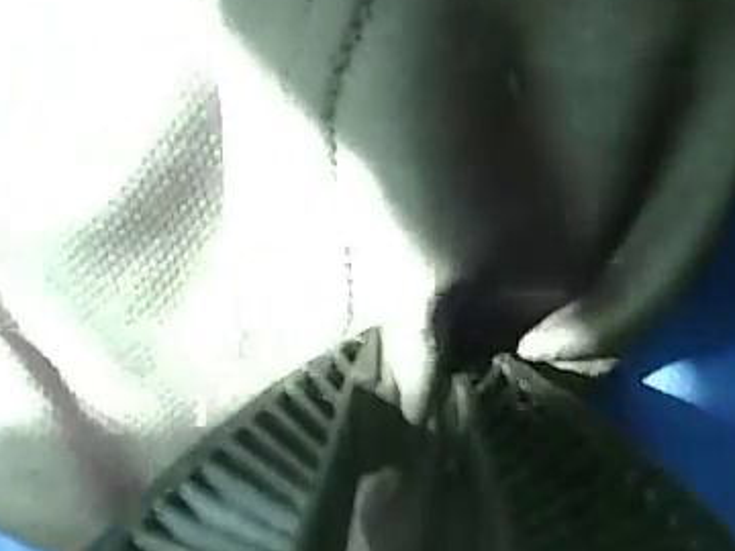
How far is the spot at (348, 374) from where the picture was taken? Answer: ~12.1 centimeters
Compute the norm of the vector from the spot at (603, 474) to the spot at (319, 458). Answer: ~3.1 centimeters
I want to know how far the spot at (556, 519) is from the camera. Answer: ~9.3 centimeters
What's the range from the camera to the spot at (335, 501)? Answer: ~10.4 centimeters
